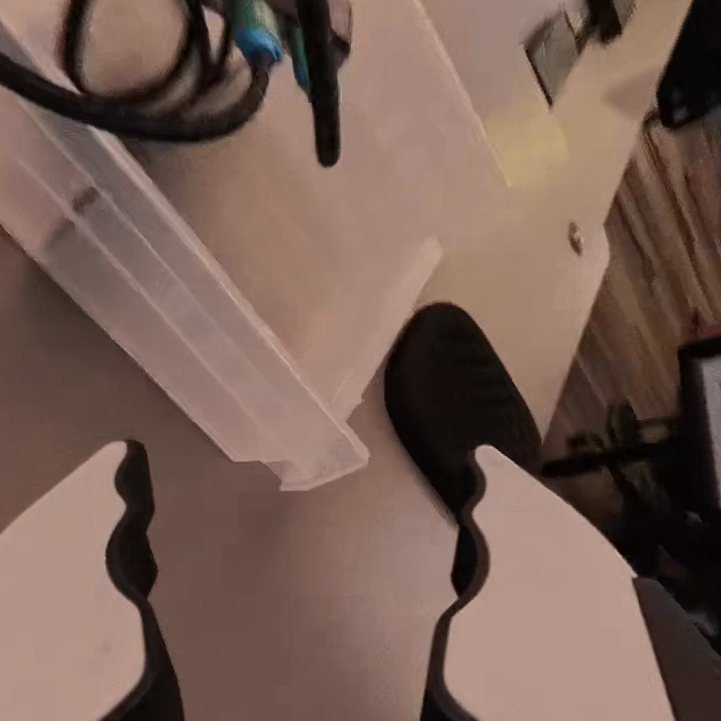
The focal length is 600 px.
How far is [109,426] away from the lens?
0.267 metres

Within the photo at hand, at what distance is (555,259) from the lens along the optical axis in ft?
2.165

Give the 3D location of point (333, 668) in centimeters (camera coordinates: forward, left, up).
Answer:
(32.3, 1.6, -18.2)

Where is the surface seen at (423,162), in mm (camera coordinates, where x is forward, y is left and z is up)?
(372, -32, 102)

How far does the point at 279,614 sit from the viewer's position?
1.003 ft

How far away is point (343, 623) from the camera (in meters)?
0.338

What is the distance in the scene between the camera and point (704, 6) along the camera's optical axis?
1.890 meters

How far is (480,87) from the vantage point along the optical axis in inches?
24.02

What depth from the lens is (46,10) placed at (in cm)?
30.5

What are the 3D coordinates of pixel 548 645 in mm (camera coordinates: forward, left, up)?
(74, -24, -37)

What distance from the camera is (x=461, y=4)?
627 millimetres

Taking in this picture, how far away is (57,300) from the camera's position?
0.877 ft
